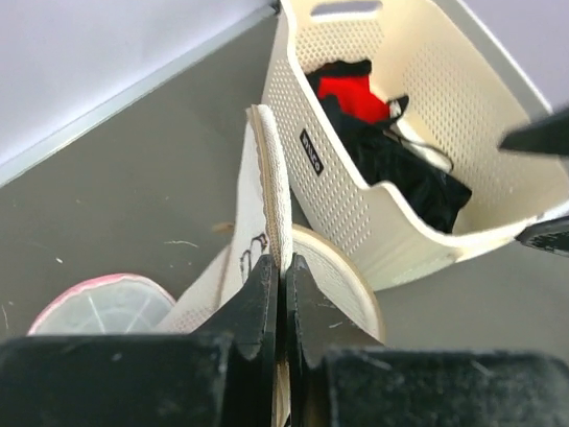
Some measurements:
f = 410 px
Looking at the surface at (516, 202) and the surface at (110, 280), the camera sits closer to the surface at (110, 280).
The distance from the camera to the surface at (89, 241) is 470 millimeters.
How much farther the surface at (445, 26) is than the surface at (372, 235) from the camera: 143 millimeters.
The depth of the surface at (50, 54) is 456 millimeters.
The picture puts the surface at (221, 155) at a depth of 570 millimeters.
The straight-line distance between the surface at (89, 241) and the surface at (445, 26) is 545 millimeters.
